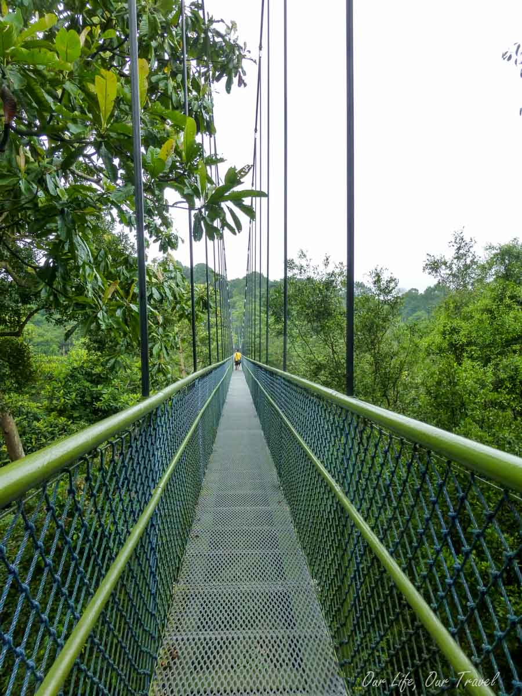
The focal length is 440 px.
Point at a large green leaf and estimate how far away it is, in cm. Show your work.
Position in the image: (105, 93)
Edges: (104, 128), (107, 70)
Size in pixels = sqrt((107 - 104)^2 + (128 - 70)^2) = 58 px
Real size ≈ 24.0 cm
Distance from the camera = focal length * real size / size in pixels = 440 * 24.0 / 58 = 182.1 cm
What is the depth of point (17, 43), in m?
1.793
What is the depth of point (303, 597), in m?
2.032
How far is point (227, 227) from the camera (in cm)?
225.3
